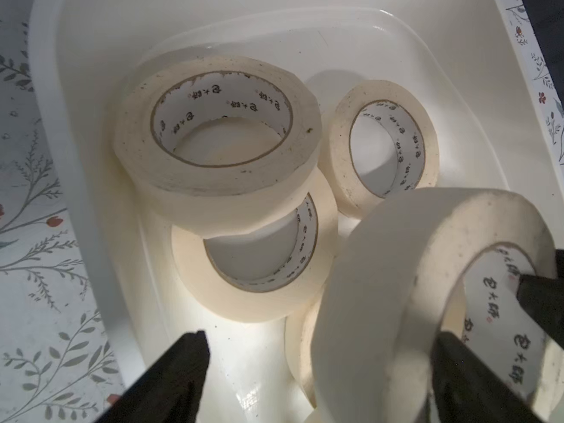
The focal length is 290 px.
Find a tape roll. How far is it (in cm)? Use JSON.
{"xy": [217, 199], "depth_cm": 15.0}
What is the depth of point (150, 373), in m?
0.07
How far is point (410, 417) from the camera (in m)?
0.09
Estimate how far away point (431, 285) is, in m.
0.09
